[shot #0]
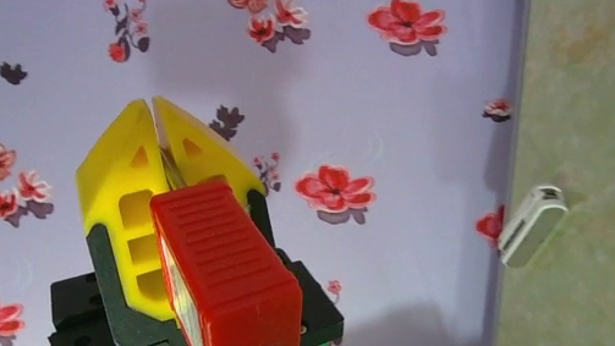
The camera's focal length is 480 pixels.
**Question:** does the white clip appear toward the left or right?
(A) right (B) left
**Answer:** (A) right

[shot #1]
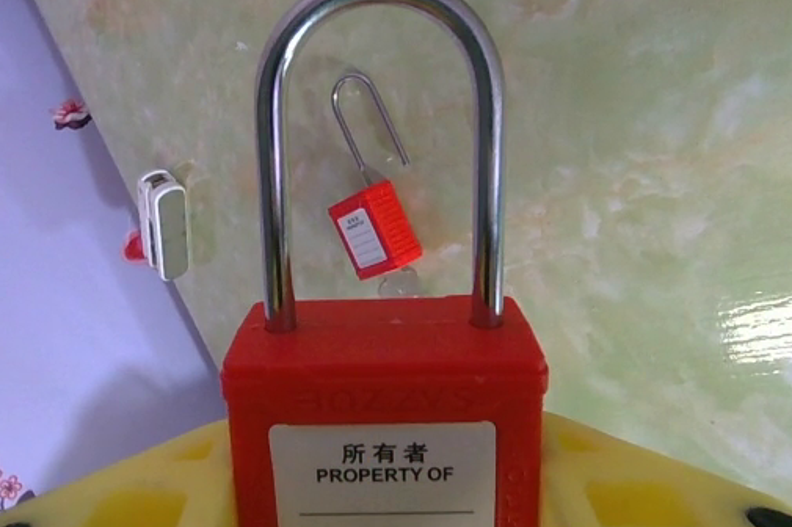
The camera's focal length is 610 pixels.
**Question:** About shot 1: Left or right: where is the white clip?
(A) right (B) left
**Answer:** (B) left

